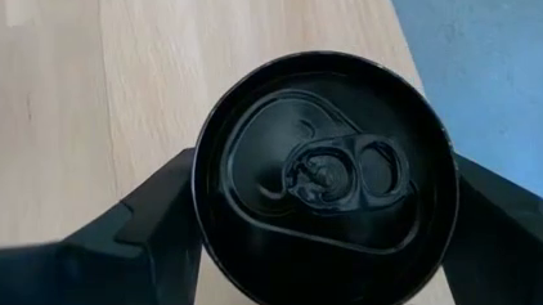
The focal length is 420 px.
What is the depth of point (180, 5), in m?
0.280
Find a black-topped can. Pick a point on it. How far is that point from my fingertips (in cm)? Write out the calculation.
Where the fingertips would meet: at (309, 175), depth ~ 10.9 cm
Black-topped can: at (326, 180), depth ~ 8.8 cm
Ahead = object depth - fingertip depth = 8.8 - 10.9 = -2.1 cm
Right of the fingertips ~ 0.1 cm
Down from the fingertips ~ -0.2 cm
Straight-line distance = sqrt(ahead**2 + right**2 + down**2) = sqrt((-2.1)**2 + 0.1**2 + (-0.2)**2) = 2.1 cm
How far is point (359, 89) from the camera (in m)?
0.096
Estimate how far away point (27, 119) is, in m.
0.398
